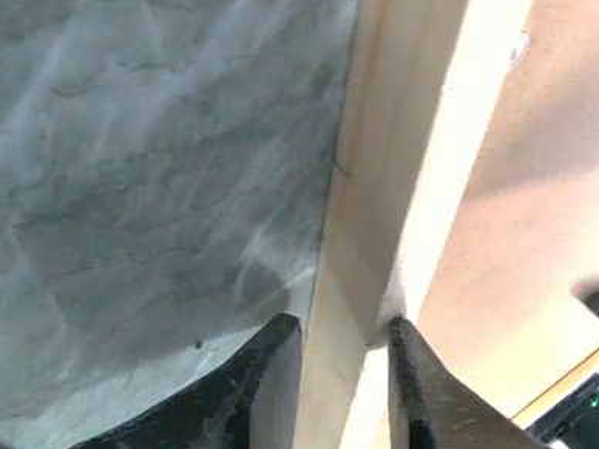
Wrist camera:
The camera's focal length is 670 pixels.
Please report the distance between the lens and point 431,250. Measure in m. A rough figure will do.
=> About 0.13 meters from the camera.
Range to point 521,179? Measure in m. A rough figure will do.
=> 0.17 meters.
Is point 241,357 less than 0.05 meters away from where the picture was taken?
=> no
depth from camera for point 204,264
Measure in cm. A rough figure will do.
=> Somewhere near 12 centimeters.
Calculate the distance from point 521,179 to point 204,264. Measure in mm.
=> Just about 94 millimeters.
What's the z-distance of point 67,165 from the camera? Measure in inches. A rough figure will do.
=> It's 4 inches away.
